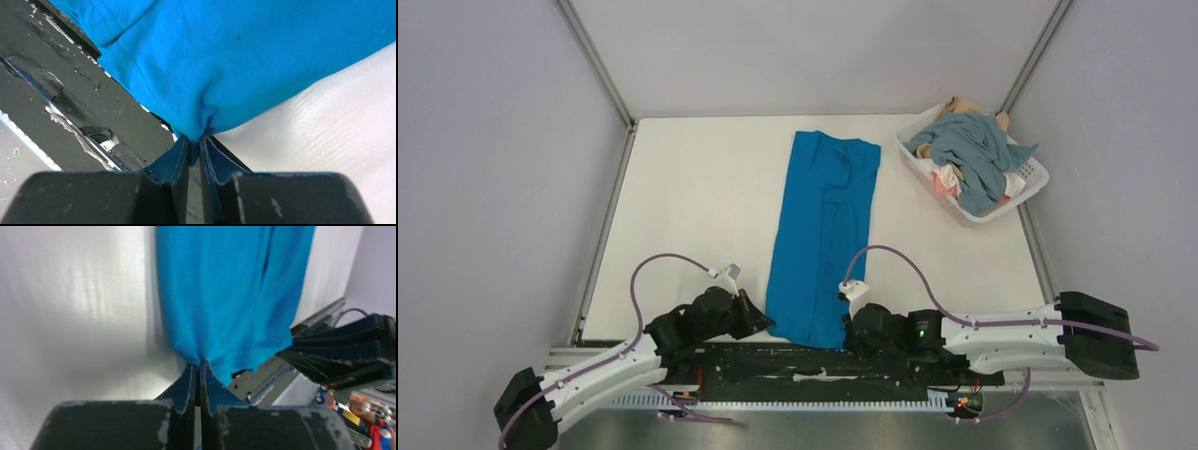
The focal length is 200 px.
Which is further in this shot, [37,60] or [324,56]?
[37,60]

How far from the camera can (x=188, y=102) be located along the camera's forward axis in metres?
0.14

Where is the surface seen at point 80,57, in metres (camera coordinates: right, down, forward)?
(-0.095, -0.044, 0.163)

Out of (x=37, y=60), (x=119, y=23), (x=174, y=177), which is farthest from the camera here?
(x=37, y=60)

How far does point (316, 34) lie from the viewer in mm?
113

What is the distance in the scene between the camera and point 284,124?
5.04 inches

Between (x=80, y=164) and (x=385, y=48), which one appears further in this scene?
(x=80, y=164)

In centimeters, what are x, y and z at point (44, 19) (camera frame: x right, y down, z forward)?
(-12.6, -7.6, 16.5)

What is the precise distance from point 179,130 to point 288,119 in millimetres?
71

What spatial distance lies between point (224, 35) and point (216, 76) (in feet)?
0.08

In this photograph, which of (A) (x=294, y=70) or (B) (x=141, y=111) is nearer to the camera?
(A) (x=294, y=70)

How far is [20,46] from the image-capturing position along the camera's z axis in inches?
7.05

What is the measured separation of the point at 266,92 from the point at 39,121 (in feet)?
0.67

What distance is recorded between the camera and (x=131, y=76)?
144 mm

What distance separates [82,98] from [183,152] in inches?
4.73

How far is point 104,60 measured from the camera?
0.15 meters

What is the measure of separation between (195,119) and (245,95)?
0.04 m

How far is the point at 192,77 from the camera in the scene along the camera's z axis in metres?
0.13

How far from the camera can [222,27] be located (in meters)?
0.12

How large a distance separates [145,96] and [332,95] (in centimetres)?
11.7

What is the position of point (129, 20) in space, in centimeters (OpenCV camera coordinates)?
(-4.7, -6.2, 13.7)

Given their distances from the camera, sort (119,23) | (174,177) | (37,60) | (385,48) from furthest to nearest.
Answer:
1. (37,60)
2. (119,23)
3. (385,48)
4. (174,177)

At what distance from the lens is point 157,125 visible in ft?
0.51
